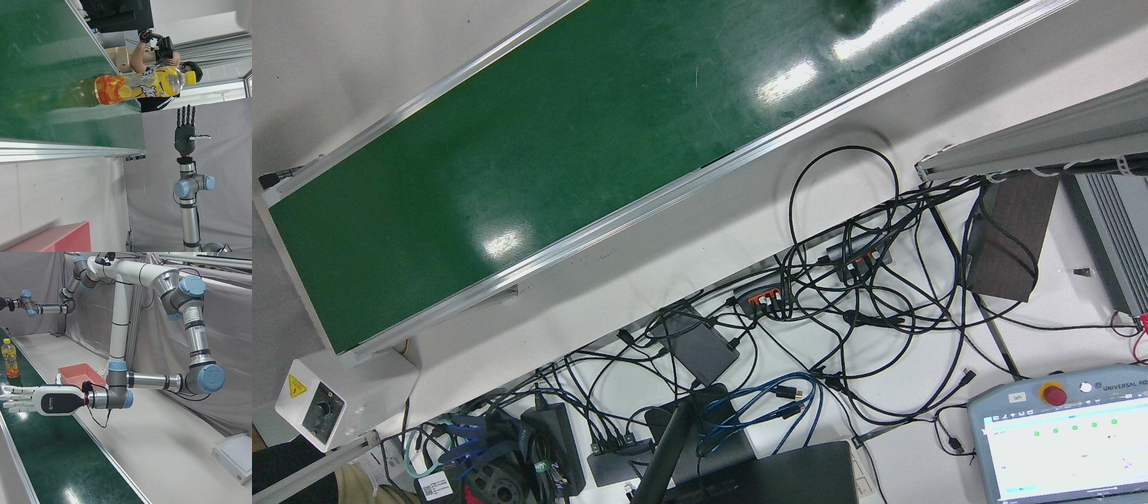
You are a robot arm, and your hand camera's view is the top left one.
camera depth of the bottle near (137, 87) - 51.5 cm.
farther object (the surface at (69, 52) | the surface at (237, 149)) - The surface at (237, 149).
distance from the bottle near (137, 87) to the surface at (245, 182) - 133.7 cm.
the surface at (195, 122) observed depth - 163.0 cm.
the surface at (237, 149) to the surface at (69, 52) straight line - 144.0 cm.
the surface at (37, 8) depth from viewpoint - 31.8 cm.
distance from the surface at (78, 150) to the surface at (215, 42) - 261.1 cm.
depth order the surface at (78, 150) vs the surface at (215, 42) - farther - The surface at (215, 42).
